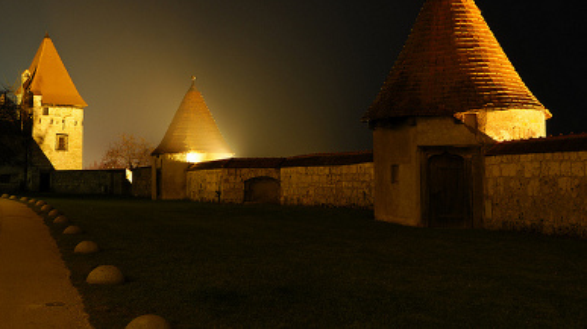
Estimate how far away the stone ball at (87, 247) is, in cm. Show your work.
Endpoints: (74, 248), (98, 248)
Real size ≈ 38.4 cm
Size in the image = 98 − 74 = 24 px
Focal length ≈ 640 px
Depth = focal length × real size / size in the image = 640 × 38.4 / 24 = 1024.0 cm
